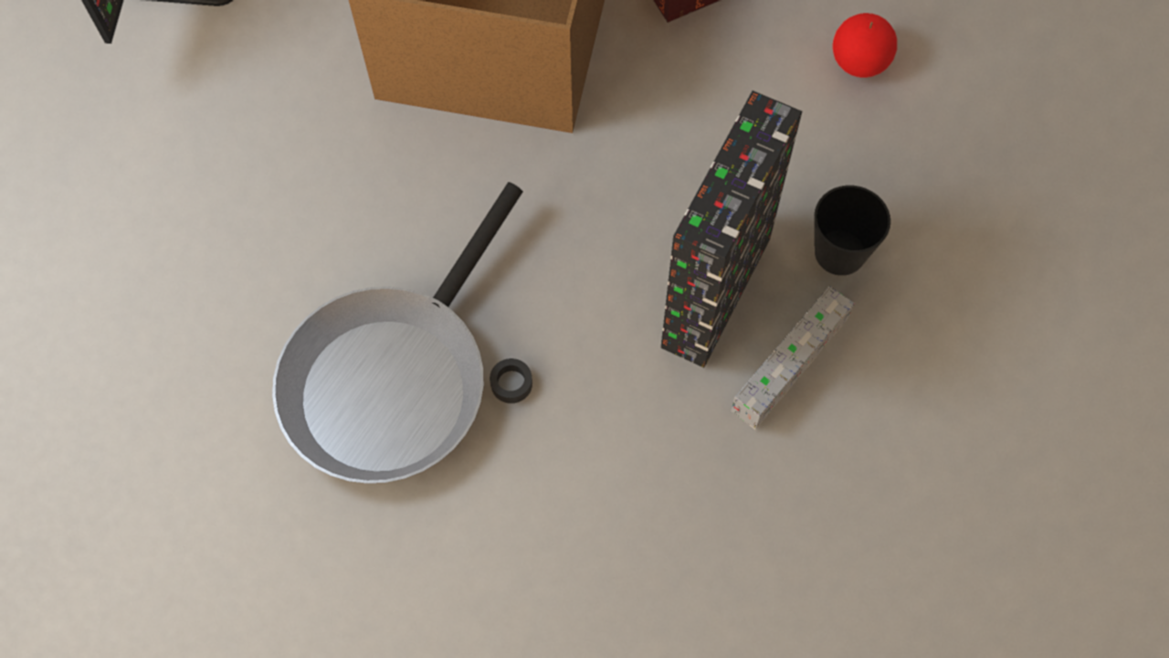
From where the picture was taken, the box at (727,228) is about 137 centimetres away.
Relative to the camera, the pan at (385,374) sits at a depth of 162 centimetres.
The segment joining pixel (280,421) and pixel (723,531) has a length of 51 centimetres.
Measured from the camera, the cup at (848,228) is 168 centimetres away.
